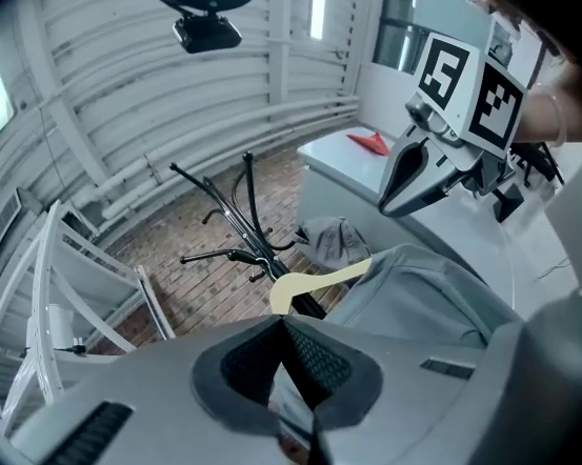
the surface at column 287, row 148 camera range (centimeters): 169.5
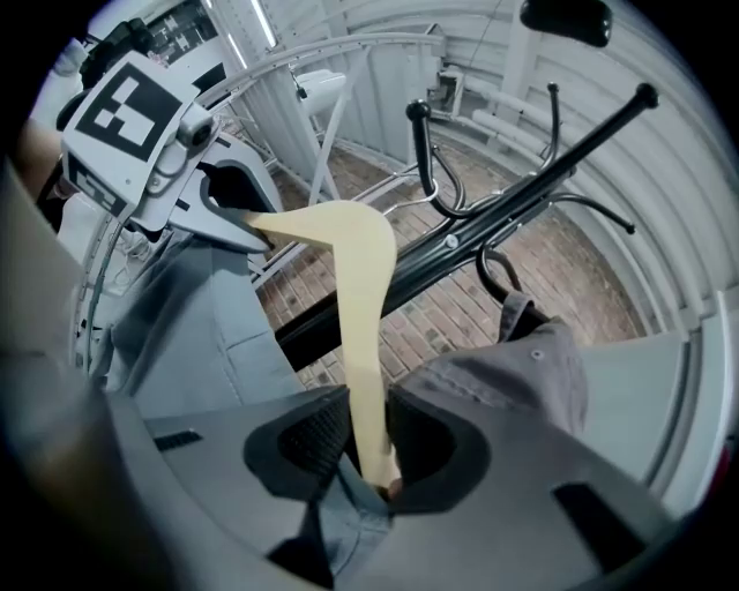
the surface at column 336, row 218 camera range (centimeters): 12.6
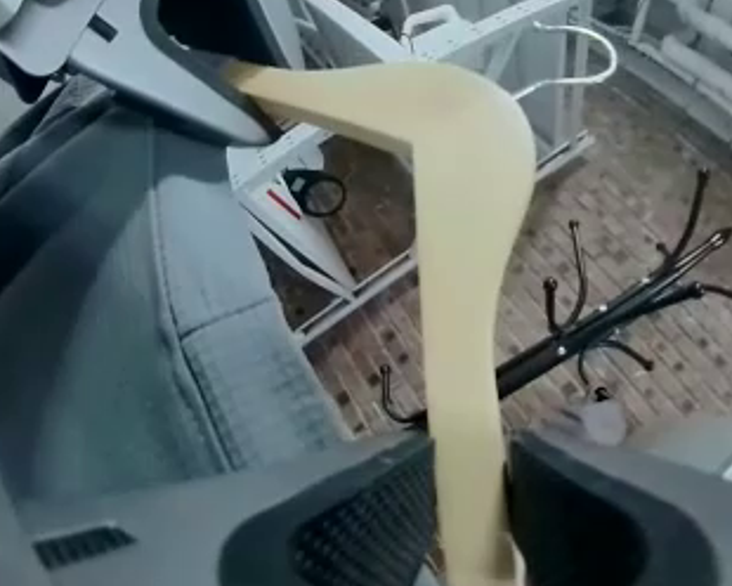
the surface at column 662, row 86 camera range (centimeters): 100.7
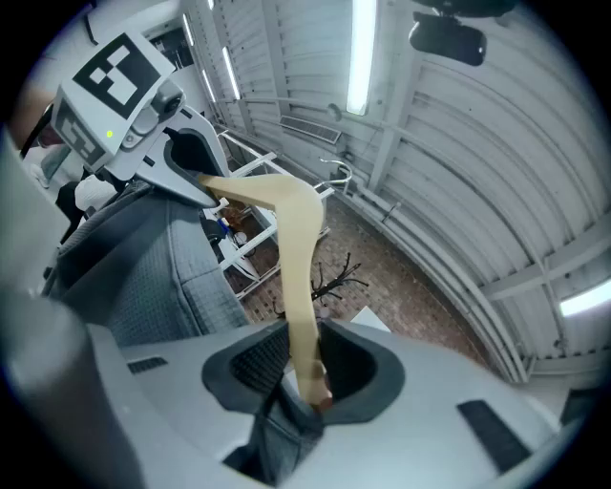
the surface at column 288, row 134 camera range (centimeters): 199.3
